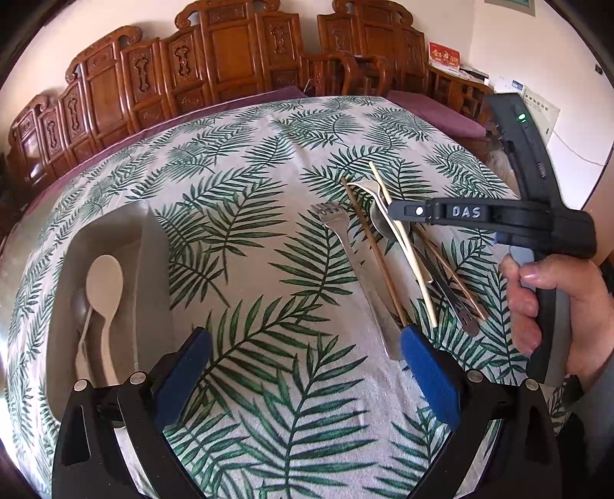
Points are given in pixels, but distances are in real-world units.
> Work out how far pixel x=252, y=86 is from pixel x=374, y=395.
Approximately 1.264 metres
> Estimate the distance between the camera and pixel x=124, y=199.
Approximately 0.286 metres
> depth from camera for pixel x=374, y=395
Approximately 0.140 metres
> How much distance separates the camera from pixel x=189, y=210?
Approximately 0.252 metres
